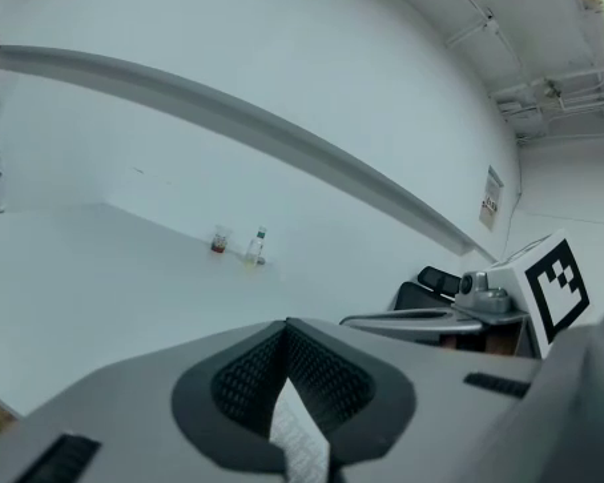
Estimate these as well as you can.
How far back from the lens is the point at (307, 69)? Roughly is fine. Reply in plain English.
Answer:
The distance between the camera and the point at (307, 69) comes out to 84 cm.
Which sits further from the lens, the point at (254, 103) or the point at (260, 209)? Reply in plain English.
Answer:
Between the point at (260, 209) and the point at (254, 103), the greater distance from the camera belongs to the point at (260, 209).
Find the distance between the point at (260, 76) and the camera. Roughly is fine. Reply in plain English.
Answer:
From the viewpoint of this photo, the point at (260, 76) is 78 cm away.
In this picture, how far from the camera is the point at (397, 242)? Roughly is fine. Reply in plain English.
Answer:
The distance between the camera and the point at (397, 242) comes out to 143 cm.
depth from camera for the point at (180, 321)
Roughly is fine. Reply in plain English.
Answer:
The depth of the point at (180, 321) is 39 cm.
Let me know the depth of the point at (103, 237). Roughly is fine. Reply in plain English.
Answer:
Seen from the camera, the point at (103, 237) lies at a depth of 50 cm.
